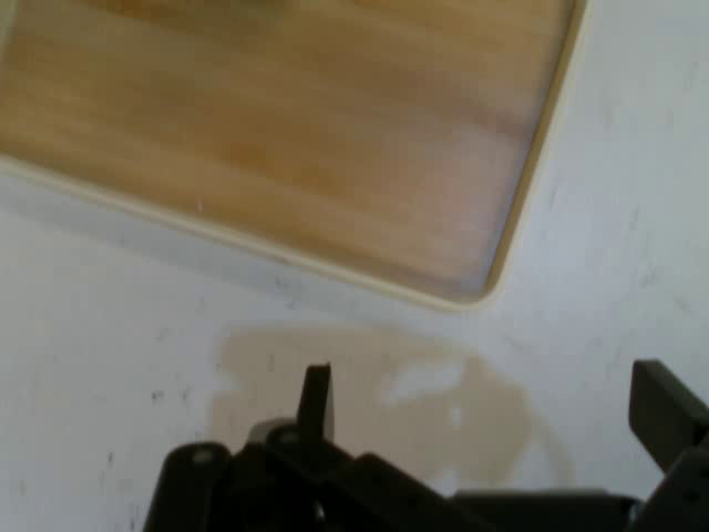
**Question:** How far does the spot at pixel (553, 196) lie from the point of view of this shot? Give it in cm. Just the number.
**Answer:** 34.2

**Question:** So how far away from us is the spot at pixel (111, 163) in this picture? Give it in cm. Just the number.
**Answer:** 36.2

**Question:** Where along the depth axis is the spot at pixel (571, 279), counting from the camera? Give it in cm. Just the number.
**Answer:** 34.0

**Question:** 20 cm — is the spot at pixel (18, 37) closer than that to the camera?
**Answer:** nope

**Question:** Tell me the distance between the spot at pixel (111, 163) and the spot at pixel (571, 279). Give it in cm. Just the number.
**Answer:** 24.8

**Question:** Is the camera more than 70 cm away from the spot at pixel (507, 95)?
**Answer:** nope

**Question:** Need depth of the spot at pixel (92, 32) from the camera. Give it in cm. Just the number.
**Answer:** 36.7

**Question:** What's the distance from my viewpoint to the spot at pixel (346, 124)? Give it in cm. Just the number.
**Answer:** 35.0

